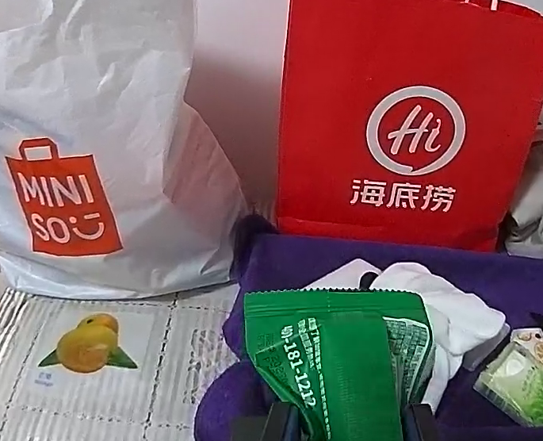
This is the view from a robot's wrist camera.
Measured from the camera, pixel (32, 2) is 9.9 in away.
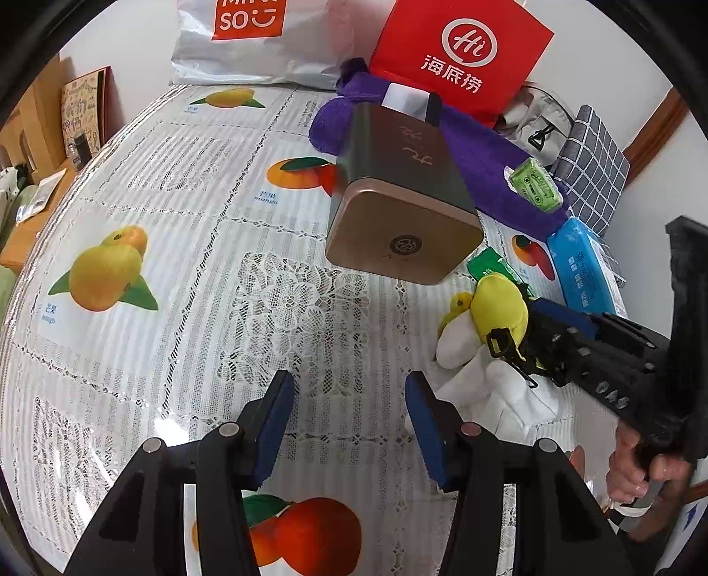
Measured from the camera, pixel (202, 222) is 5.9 in away.
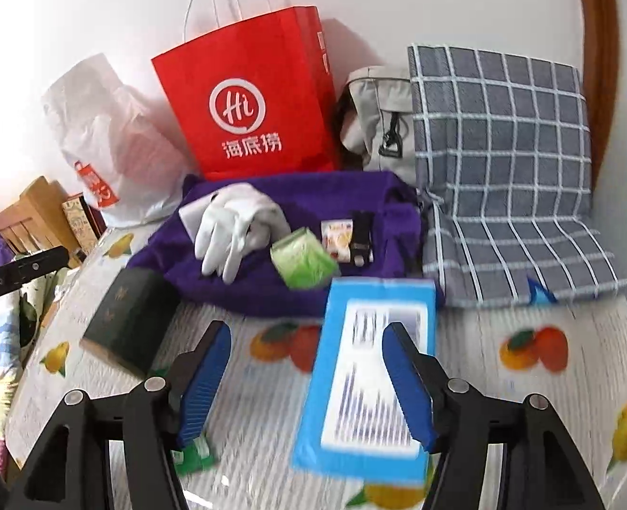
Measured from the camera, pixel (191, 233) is 15.6 in away.
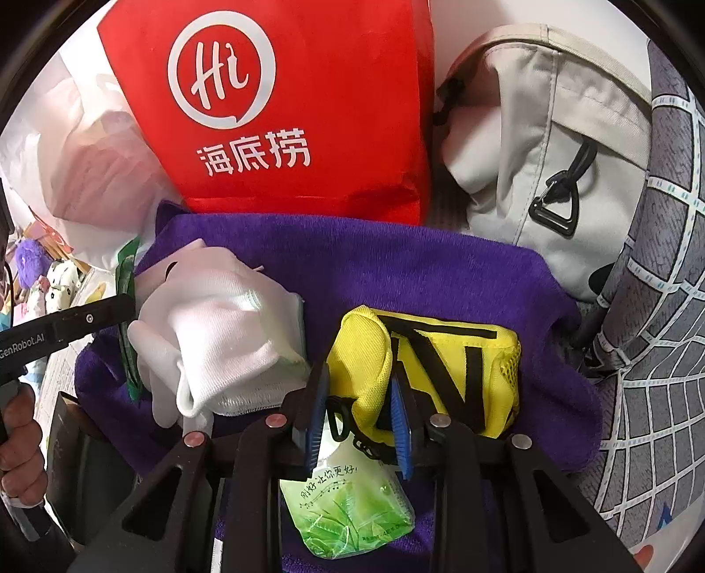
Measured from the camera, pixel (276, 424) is 2.9 in away.
